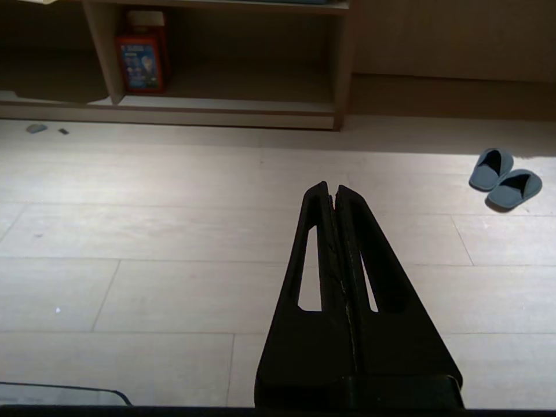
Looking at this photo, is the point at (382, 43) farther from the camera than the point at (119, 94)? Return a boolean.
true
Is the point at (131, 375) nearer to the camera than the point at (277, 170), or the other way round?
The point at (131, 375), by the look of it.
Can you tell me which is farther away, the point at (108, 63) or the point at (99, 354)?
The point at (108, 63) is further.
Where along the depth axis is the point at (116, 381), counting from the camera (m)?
0.7 m or so.
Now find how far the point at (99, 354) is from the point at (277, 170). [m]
Just about 0.7 m.
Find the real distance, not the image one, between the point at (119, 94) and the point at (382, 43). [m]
They're about 1.2 m apart.
